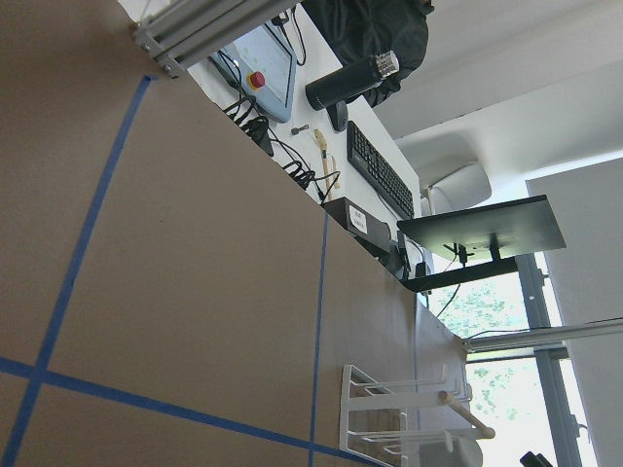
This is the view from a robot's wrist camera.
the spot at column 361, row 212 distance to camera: 107 cm
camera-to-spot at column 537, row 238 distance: 115 cm
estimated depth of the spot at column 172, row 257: 50 cm
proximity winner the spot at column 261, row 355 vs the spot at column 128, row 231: the spot at column 128, row 231
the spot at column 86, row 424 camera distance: 38 cm
